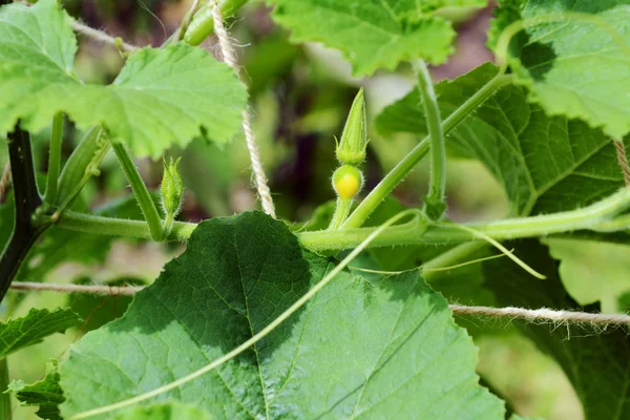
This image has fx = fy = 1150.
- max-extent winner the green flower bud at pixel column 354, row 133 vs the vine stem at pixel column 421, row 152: The vine stem
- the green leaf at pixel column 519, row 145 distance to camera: 63.9cm
